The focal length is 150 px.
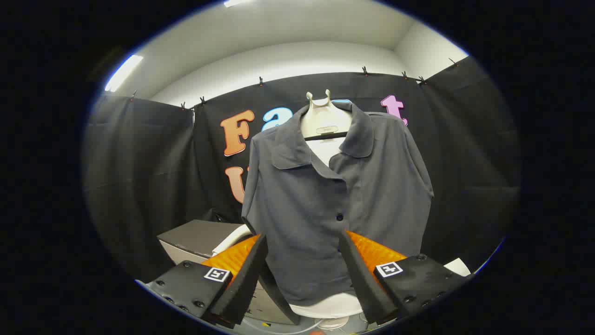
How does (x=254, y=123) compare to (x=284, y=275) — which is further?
(x=254, y=123)

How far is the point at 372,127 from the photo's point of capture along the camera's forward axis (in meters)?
0.322

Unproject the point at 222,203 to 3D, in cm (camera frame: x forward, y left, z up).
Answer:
(115.7, 69.9, -33.8)

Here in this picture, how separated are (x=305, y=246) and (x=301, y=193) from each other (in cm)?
15.8

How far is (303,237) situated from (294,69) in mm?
1376

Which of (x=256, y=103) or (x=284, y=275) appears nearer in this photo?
(x=284, y=275)

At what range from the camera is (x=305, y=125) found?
36.5 centimetres

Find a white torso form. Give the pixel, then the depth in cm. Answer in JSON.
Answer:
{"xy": [324, 121], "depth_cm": 35.6}

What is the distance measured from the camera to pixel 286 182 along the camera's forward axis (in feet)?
1.143

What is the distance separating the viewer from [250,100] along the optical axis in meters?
1.015

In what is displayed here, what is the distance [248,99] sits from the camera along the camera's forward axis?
39.97 inches

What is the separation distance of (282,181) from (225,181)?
972 mm

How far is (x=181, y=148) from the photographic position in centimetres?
91.3

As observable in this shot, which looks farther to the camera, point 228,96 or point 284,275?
point 228,96

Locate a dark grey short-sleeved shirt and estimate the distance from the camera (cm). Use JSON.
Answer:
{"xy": [325, 195], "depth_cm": 32.5}

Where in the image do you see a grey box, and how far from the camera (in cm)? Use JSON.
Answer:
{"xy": [198, 234], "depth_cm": 49.4}

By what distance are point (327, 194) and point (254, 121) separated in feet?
3.080

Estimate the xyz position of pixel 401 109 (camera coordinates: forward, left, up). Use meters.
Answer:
(0.889, -0.788, 0.548)

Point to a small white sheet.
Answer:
(458,266)

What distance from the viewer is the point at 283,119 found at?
0.999 m

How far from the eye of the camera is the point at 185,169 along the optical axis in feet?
3.074
